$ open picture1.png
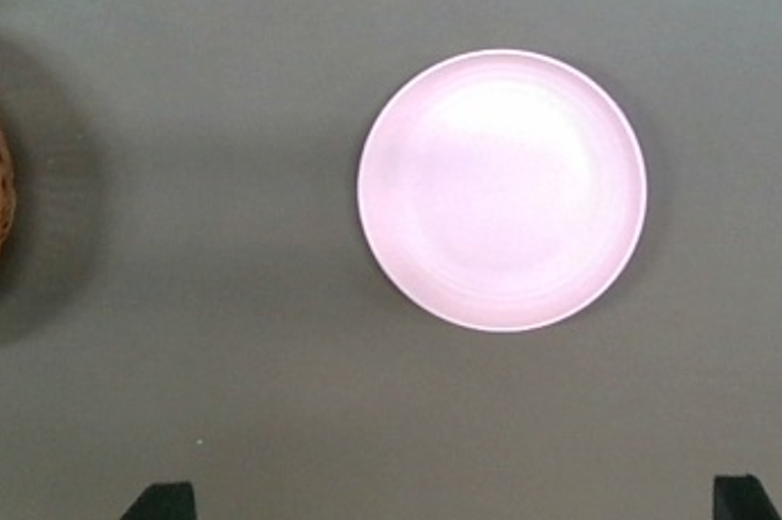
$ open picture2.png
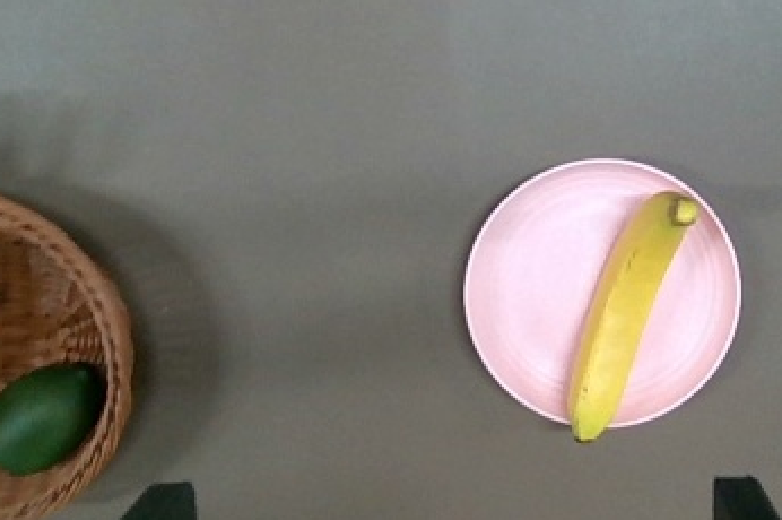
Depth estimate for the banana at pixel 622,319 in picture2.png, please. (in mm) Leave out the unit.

607

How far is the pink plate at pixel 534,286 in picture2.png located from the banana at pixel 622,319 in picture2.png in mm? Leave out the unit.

73

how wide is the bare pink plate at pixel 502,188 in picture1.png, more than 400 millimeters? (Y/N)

N

